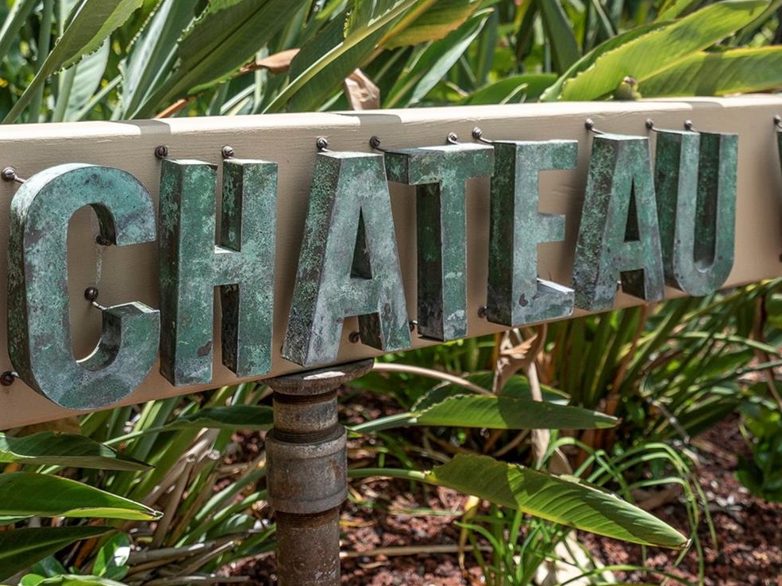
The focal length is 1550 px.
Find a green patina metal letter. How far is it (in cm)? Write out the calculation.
Location: (51, 287)
Edges: (71, 165), (78, 408)
Span in pixels = √((78 − 71)² + (408 − 165)²) = 243 px
Physical span ≈ 27.2 cm
Depth = focal length × physical span / span in pixels = 1550 × 27.2 / 243 = 173.5 cm
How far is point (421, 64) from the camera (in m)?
2.81
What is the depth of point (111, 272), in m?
1.82
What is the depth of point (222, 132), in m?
1.88
